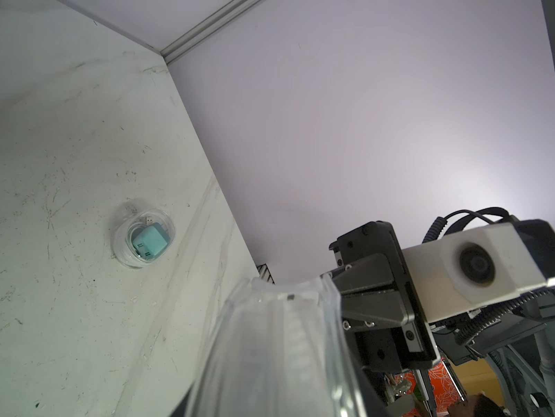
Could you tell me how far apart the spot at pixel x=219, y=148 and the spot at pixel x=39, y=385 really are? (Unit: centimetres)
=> 66.2 centimeters
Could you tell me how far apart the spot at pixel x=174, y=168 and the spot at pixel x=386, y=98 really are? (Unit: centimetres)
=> 60.7 centimeters
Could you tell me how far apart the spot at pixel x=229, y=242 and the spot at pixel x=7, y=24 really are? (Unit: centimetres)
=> 54.9 centimeters
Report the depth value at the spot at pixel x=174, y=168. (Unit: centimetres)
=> 58.2 centimeters
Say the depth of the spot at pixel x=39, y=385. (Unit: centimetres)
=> 25.0 centimeters
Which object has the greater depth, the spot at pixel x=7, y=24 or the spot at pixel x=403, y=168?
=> the spot at pixel x=403, y=168
